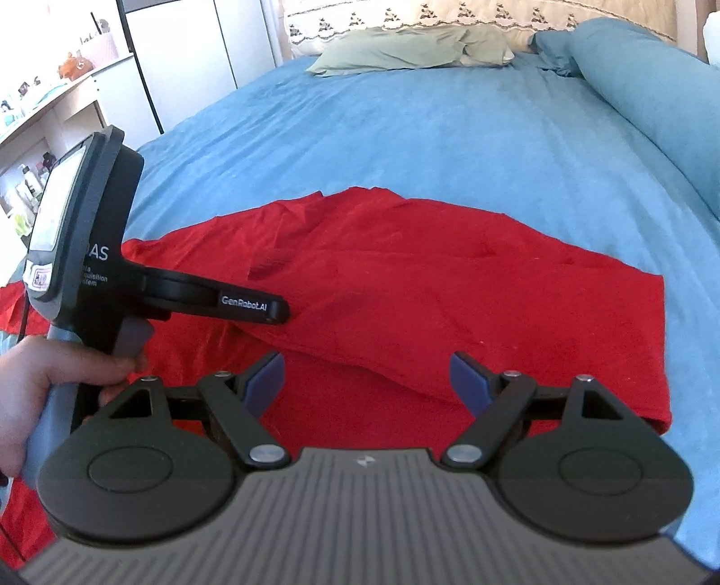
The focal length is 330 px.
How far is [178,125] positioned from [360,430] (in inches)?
36.23

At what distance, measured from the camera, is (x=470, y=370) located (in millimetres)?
107

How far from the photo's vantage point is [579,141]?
0.372m

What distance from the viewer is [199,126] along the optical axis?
0.698 meters

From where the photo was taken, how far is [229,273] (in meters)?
0.270

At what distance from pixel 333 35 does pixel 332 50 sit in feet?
1.238

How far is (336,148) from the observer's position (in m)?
0.443

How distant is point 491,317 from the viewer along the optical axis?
7.82 inches

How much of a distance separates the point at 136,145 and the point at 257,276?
0.955 meters

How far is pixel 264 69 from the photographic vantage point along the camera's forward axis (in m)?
1.399

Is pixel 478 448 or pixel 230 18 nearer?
pixel 478 448

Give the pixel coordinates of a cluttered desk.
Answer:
[54, 102]

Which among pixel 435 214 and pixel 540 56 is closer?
pixel 435 214

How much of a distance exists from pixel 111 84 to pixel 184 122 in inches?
12.87

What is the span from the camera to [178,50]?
35.01 inches

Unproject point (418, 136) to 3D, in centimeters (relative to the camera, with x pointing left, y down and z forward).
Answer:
(-7.4, -20.6, 43.5)

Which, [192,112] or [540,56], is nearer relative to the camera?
[540,56]

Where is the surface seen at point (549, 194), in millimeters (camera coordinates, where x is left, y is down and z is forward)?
(-193, -93, 305)
